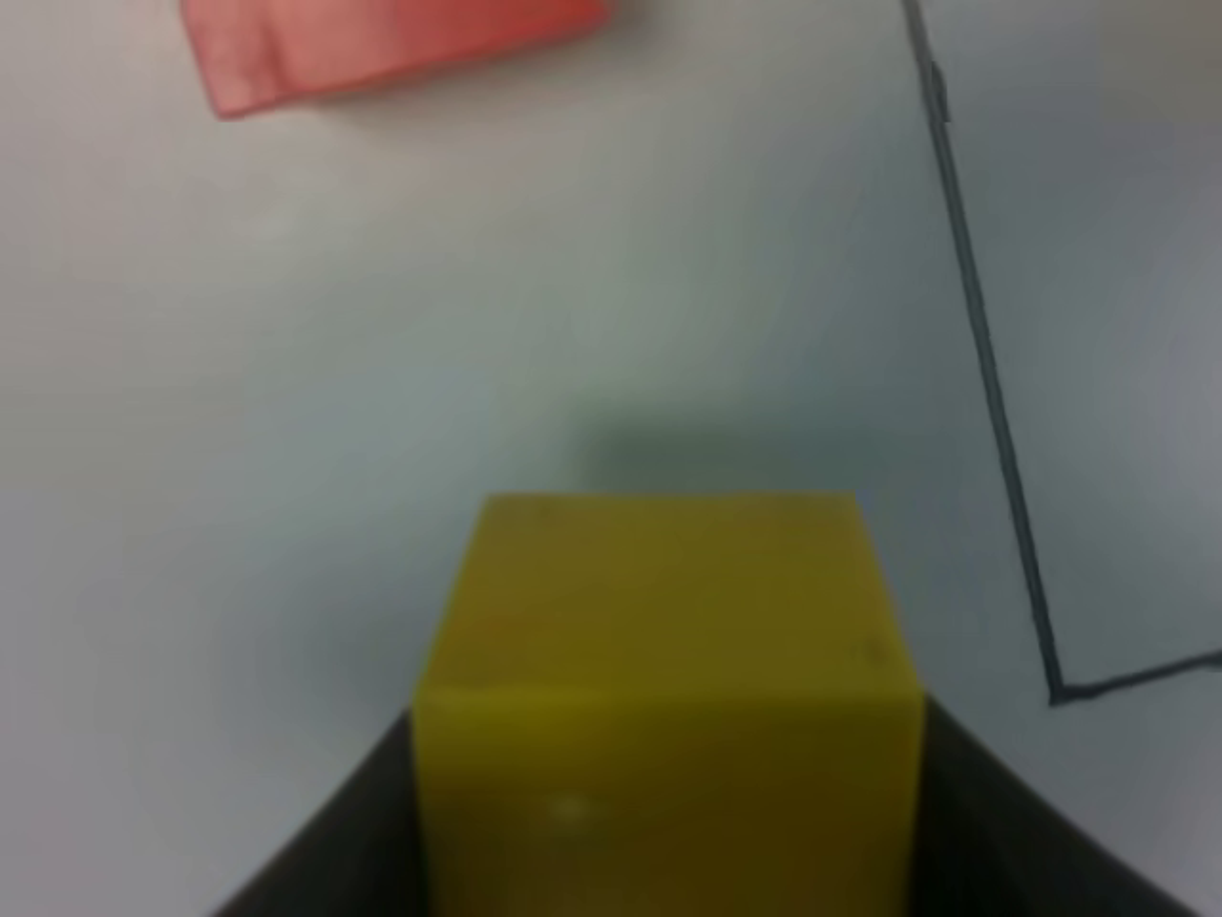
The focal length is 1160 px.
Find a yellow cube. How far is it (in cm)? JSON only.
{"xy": [669, 717], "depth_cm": 10.2}
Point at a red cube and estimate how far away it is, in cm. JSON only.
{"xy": [264, 52], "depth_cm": 12.1}
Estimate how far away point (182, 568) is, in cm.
17.0
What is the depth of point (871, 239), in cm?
16.6
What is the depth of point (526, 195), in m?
0.160
